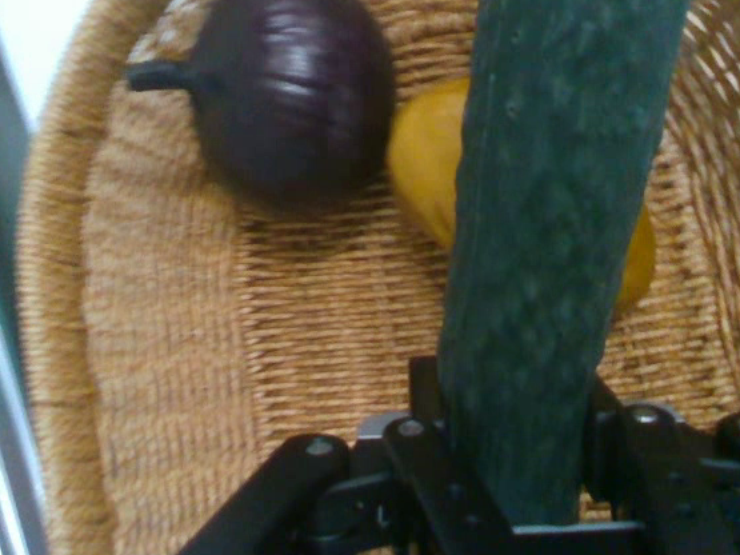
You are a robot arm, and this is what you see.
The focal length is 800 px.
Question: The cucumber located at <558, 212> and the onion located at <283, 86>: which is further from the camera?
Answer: the onion

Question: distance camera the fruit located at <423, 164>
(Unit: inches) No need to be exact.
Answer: ~10 in

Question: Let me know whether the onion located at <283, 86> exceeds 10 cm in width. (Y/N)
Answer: N

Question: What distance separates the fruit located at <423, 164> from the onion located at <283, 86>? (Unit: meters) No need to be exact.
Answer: ~0.05 m

